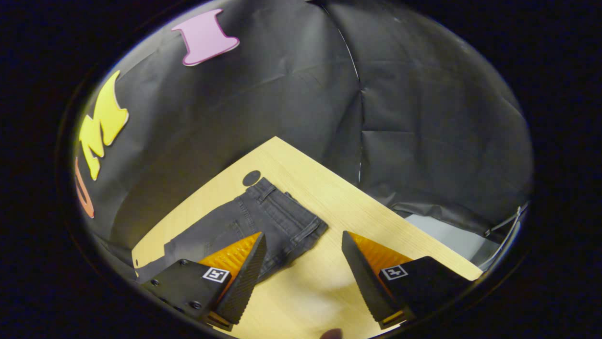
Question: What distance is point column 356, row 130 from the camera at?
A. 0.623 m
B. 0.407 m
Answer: A.

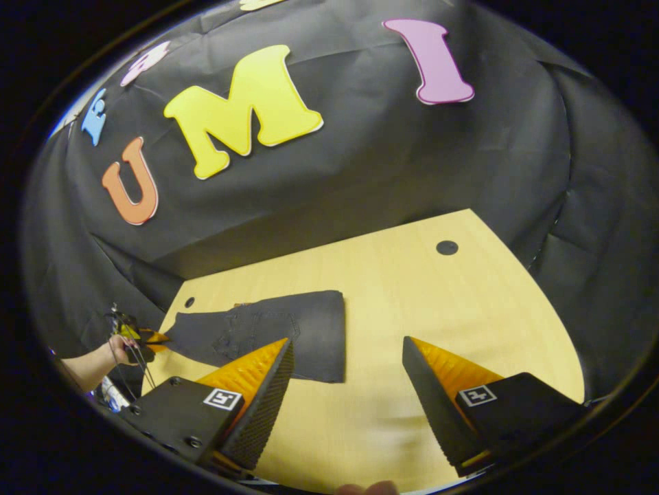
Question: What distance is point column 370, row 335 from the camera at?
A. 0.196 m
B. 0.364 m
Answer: B.

